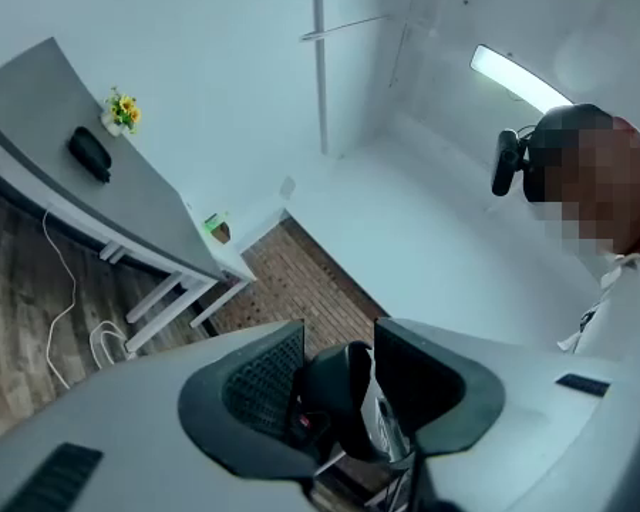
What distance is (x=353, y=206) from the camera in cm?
213.7

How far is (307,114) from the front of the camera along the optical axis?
5.100ft

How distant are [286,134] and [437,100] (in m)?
1.538

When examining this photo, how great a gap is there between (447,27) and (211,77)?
191.4cm

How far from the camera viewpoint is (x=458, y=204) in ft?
6.605

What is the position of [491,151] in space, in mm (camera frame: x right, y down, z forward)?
(1627, -934, 1495)

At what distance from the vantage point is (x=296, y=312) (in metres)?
2.037

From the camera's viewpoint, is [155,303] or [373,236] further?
[373,236]

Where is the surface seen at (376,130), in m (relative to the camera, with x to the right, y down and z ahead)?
(0.692, -1.558, 2.300)

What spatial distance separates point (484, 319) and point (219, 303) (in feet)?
7.991

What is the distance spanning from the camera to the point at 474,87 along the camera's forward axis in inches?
47.50

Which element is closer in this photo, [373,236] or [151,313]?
[151,313]

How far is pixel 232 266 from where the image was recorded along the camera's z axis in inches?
61.01

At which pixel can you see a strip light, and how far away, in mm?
[512, 77], 737 mm

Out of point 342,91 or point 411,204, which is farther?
point 411,204

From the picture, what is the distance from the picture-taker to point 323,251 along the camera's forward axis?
2175mm

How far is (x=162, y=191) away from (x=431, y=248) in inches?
86.36

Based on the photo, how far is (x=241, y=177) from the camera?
5.441 feet

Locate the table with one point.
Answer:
[41, 125]
